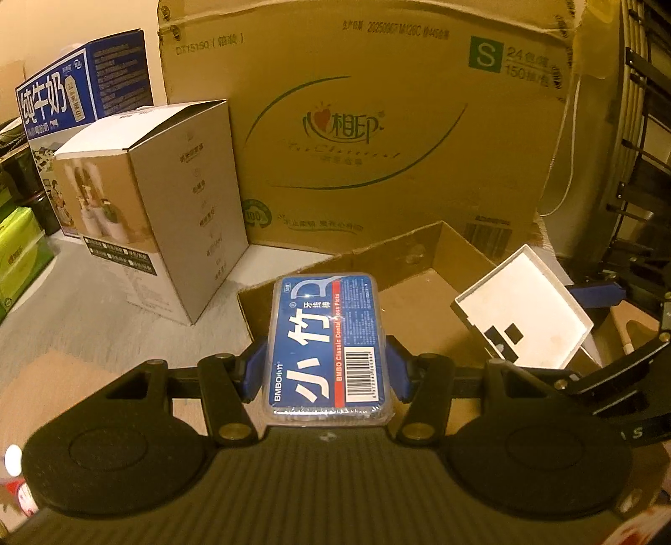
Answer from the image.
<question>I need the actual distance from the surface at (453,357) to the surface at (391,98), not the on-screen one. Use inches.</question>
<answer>~9.0 inches</answer>
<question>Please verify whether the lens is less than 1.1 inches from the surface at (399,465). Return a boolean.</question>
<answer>false</answer>
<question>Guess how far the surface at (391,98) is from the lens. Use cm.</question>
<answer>~23.1 centimetres</answer>
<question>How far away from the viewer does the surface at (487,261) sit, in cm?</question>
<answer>~25.6 centimetres</answer>
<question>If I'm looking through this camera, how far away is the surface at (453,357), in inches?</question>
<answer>~10.0 inches</answer>
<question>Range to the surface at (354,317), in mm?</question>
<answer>~141 millimetres</answer>
